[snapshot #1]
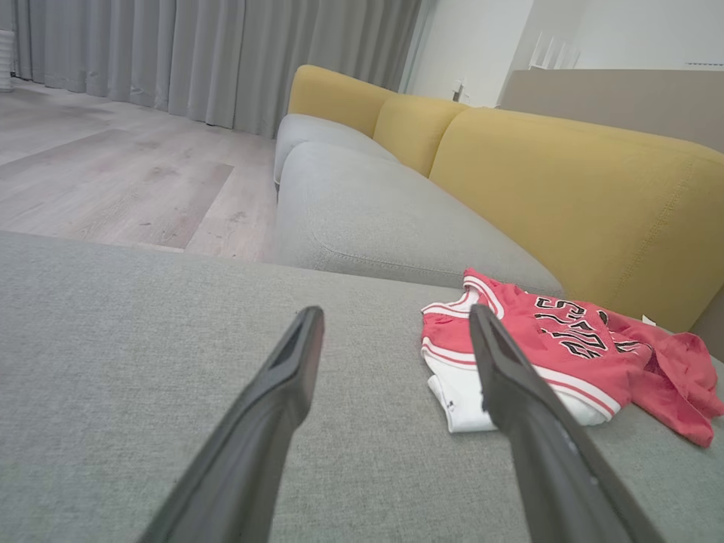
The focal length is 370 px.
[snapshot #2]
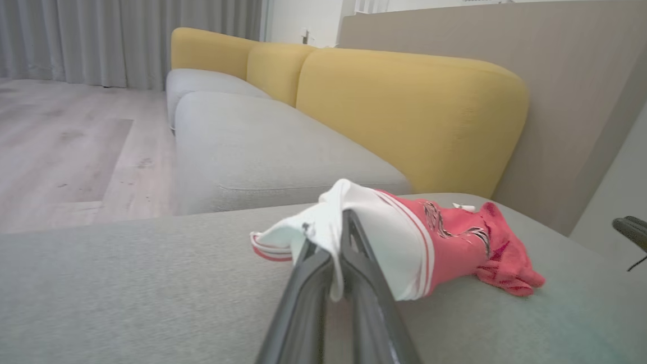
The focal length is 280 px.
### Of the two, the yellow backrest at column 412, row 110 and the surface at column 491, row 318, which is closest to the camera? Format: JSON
{"estimate": "surface at column 491, row 318"}

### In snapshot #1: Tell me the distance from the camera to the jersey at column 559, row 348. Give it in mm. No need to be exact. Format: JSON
{"estimate_mm": 325}

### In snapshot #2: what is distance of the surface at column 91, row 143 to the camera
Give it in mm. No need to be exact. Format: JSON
{"estimate_mm": 1444}

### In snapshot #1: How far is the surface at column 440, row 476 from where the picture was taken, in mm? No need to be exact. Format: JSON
{"estimate_mm": 195}

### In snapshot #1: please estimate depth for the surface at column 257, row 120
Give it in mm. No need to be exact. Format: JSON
{"estimate_mm": 3366}

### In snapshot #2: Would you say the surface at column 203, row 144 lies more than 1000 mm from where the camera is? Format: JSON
{"estimate": false}

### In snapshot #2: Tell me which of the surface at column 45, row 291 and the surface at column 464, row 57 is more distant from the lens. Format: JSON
{"estimate": "surface at column 464, row 57"}

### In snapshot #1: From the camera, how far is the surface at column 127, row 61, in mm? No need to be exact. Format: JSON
{"estimate_mm": 3038}

